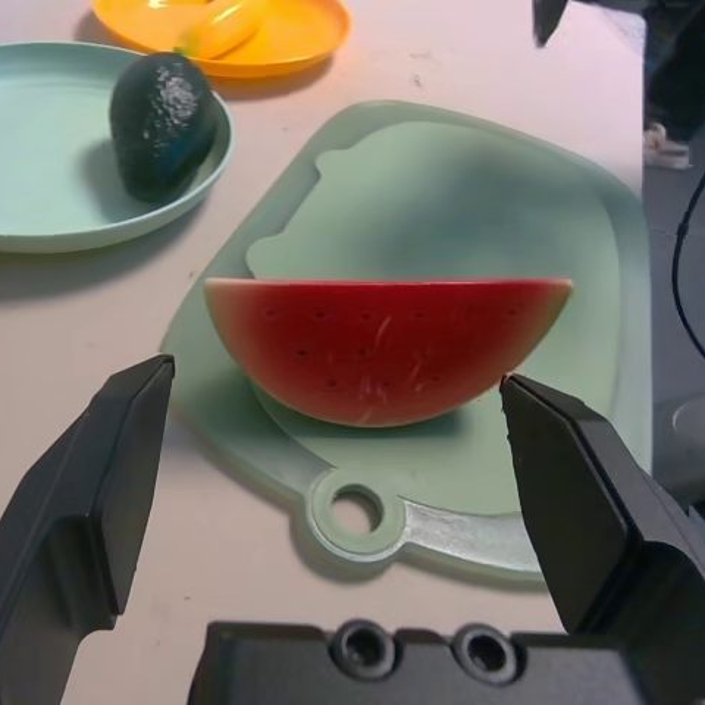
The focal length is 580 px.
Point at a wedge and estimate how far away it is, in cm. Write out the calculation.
Location: (389, 348)
Edge pixels: (228, 352), (530, 353)
Span in the image = √((530 - 228)² + (353 - 352)²) = 302 px
Actual span ≈ 11.6 cm
Distance = focal length × actual span / span in the image = 580 × 11.6 / 302 = 22.3 cm
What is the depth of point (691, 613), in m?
0.072
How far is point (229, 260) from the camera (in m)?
0.302
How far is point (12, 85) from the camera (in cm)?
37.1
